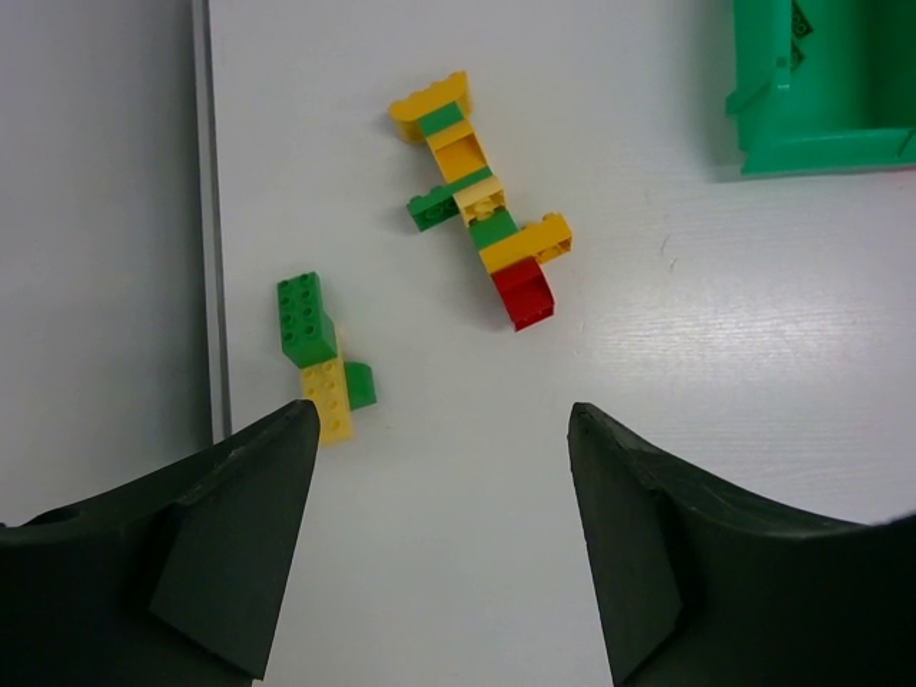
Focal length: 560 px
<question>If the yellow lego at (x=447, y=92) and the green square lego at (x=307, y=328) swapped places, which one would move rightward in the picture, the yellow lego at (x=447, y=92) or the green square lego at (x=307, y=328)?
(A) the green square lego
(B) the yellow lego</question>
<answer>(A)</answer>
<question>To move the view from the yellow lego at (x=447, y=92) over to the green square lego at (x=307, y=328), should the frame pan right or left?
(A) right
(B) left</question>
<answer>(B)</answer>
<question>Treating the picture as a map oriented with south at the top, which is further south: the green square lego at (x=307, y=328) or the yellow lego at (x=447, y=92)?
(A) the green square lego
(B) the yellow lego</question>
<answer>(B)</answer>
